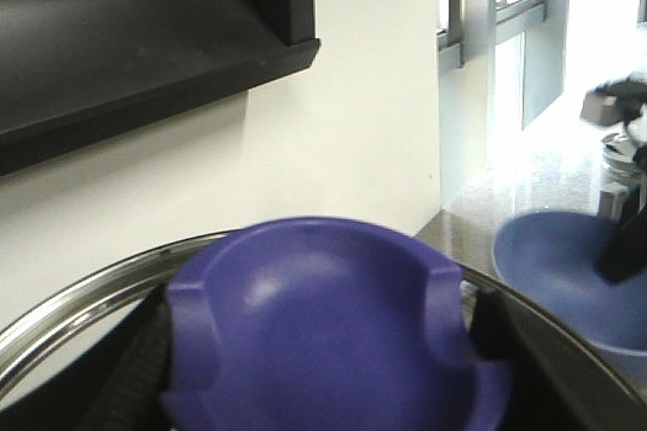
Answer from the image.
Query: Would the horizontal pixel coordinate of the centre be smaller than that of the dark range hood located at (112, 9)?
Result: no
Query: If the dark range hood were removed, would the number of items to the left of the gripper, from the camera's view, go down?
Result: yes
